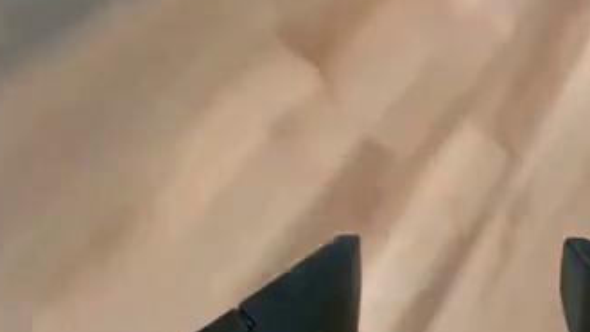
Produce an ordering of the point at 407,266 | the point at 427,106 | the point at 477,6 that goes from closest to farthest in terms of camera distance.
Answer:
the point at 407,266 → the point at 427,106 → the point at 477,6

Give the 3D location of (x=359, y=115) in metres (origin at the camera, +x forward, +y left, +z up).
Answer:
(0.346, -0.039, 0.030)

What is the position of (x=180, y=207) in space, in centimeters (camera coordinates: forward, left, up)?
(30.7, 5.5, -2.1)

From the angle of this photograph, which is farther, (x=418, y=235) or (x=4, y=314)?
(x=418, y=235)

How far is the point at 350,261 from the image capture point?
0.310 feet

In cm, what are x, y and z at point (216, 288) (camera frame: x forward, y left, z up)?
(29.0, 3.6, -5.9)

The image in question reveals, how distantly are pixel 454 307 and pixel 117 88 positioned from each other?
214 millimetres

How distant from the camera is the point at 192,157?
1.053 feet

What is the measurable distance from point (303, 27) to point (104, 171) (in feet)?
0.48

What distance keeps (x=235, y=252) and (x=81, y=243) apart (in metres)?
0.07

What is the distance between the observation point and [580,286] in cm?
8.5

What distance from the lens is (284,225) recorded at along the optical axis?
309mm

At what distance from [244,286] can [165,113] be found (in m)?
0.10

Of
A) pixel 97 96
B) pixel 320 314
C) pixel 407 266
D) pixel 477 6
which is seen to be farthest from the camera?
pixel 477 6

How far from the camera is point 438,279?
30.4cm

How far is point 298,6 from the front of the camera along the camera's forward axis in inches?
14.92

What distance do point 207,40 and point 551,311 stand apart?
0.25 metres

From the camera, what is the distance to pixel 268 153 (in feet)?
1.07

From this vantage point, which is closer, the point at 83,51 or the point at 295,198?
the point at 295,198

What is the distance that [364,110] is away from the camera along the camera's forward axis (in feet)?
1.14

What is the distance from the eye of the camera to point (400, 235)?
1.028 ft

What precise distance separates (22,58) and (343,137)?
6.76 inches

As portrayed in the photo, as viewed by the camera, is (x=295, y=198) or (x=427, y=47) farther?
(x=427, y=47)
